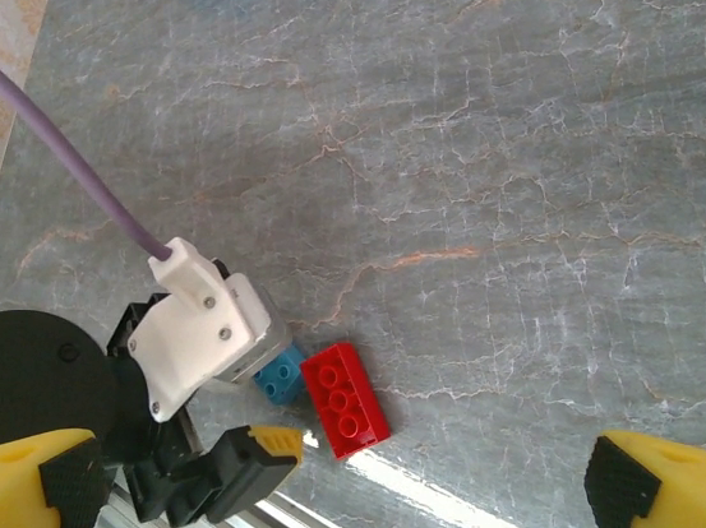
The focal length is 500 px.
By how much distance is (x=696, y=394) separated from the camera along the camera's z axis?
0.24m

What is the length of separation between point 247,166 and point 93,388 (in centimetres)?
25.5

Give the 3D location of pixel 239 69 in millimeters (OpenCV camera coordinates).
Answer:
(-95, -163, 414)

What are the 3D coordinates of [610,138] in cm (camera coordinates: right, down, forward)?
(14.1, -6.9, 27.5)

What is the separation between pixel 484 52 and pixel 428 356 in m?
0.19

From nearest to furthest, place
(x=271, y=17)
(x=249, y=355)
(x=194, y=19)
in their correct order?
1. (x=249, y=355)
2. (x=271, y=17)
3. (x=194, y=19)

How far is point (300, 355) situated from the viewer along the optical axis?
1.126 ft

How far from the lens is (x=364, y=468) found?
1.034ft

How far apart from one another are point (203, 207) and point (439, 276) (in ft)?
0.69

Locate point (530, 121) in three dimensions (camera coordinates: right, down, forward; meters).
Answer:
(0.105, -0.084, 0.297)

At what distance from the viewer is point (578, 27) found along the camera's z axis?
29.1 centimetres

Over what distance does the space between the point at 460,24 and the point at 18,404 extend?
1.043ft

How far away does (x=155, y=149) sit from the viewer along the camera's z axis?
1.475 feet

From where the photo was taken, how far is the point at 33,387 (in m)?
0.16

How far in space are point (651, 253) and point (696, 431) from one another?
0.290ft

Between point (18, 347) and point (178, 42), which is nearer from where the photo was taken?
point (18, 347)

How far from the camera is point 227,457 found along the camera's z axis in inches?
9.94

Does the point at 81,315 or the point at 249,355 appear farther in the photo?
the point at 81,315

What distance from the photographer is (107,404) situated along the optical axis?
0.564ft

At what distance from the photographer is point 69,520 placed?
82 mm

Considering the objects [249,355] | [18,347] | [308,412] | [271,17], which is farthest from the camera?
[271,17]

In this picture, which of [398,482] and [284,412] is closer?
[398,482]

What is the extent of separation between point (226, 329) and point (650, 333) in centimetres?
21.0
